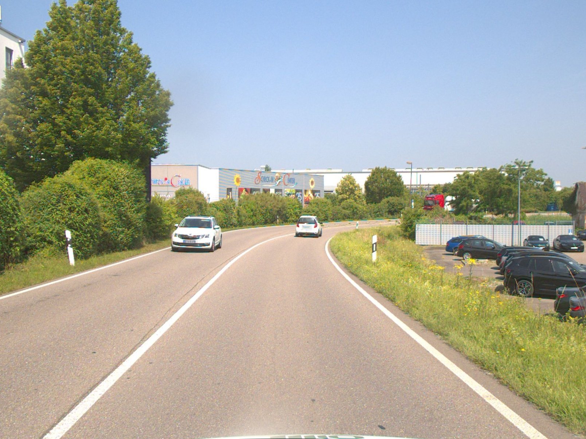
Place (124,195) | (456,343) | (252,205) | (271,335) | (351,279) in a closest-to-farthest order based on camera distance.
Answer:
(456,343), (271,335), (351,279), (124,195), (252,205)

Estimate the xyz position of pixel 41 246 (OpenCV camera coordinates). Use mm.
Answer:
(-7458, 771, 17424)

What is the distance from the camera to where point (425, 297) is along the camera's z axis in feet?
32.7

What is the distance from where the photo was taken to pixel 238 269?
1746 cm

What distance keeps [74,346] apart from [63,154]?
18.5 meters

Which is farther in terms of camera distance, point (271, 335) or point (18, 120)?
point (18, 120)

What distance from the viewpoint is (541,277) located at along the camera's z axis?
2532 centimetres

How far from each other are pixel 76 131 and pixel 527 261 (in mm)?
19879

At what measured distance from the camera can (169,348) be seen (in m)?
6.92

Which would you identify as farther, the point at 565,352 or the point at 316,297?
the point at 316,297

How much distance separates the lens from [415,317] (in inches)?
370

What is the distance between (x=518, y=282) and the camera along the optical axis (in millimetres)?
26007

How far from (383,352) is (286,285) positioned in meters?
6.85

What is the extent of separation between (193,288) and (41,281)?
361cm

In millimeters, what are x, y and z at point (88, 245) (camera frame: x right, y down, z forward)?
(-6719, 805, 19352)

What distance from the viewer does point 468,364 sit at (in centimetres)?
644

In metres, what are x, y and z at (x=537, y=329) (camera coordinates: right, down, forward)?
(3.07, 1.32, 7.48)

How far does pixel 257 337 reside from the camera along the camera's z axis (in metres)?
7.69

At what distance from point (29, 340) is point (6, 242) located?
8.07 m

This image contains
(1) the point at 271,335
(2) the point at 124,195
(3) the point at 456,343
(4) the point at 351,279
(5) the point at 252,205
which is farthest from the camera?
(5) the point at 252,205

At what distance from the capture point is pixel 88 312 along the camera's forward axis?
946cm

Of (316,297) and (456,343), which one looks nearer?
(456,343)

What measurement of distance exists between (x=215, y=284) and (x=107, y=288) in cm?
243
